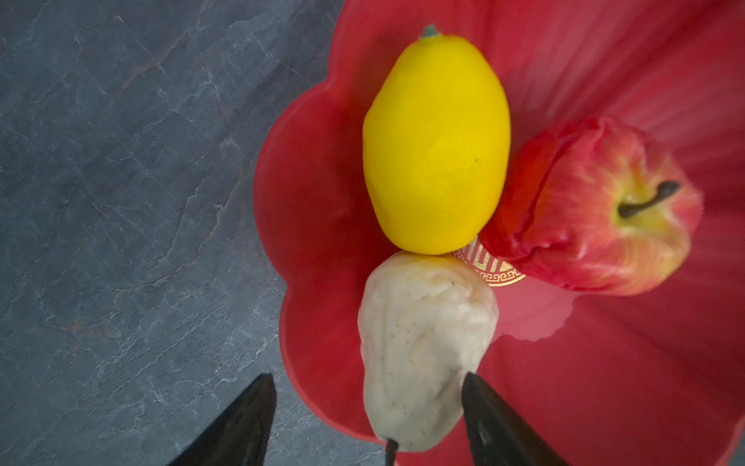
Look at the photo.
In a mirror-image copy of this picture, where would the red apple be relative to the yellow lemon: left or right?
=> left
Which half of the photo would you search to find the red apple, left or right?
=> right
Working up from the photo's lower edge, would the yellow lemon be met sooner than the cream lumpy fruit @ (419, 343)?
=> no
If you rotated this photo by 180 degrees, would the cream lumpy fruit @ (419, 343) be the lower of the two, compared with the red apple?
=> no
